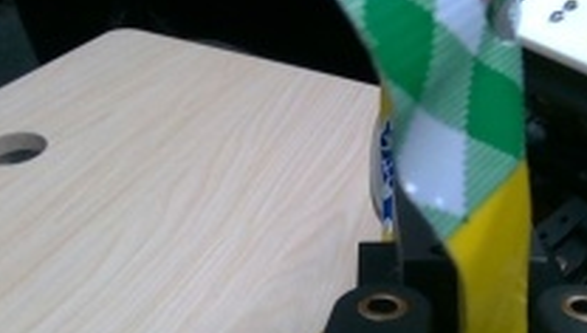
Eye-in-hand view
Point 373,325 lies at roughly 0.071 m from the camera.
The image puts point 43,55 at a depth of 1.699 m.
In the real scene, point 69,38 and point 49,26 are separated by 0.051 m, point to point.
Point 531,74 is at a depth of 0.197 m.
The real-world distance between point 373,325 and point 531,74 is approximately 0.153 m.
